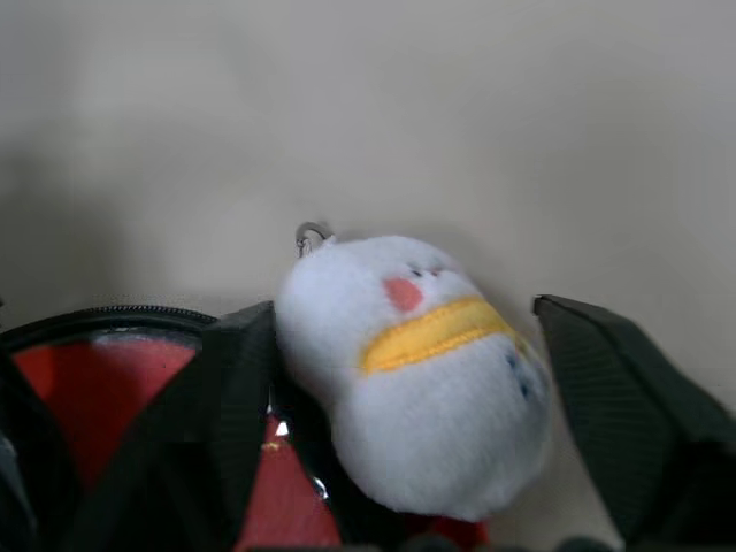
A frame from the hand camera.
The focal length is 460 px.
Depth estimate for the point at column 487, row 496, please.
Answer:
Approximately 85 mm.
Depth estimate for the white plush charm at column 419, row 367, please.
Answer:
Approximately 88 mm.
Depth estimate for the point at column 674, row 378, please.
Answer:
Approximately 67 mm.
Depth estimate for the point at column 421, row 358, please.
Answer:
Approximately 89 mm.
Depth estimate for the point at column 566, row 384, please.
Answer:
Approximately 89 mm.
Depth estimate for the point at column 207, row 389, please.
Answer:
Approximately 69 mm.
